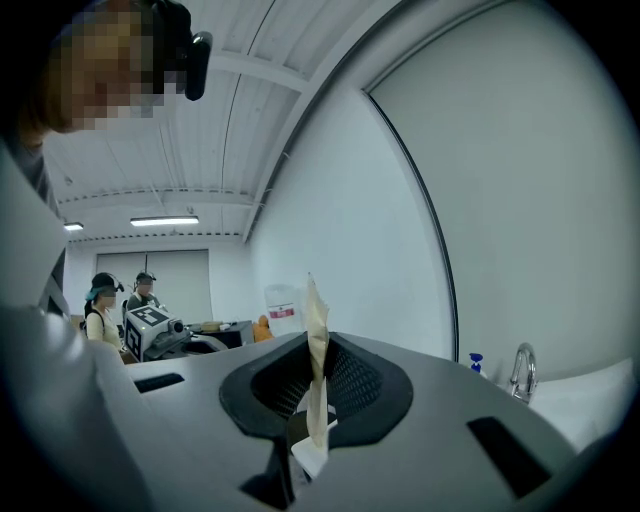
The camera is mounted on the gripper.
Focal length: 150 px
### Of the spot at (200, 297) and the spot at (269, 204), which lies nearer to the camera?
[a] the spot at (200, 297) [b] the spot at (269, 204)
[b]

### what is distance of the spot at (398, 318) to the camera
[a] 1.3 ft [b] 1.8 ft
[b]

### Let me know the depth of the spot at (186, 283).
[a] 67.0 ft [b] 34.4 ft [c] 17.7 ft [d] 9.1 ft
[d]

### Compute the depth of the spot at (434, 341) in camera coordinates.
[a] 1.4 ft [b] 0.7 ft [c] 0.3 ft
[a]

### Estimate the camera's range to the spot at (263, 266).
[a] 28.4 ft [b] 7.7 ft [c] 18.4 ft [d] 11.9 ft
[b]

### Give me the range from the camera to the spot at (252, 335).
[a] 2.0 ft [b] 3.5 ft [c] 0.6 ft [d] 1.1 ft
[b]

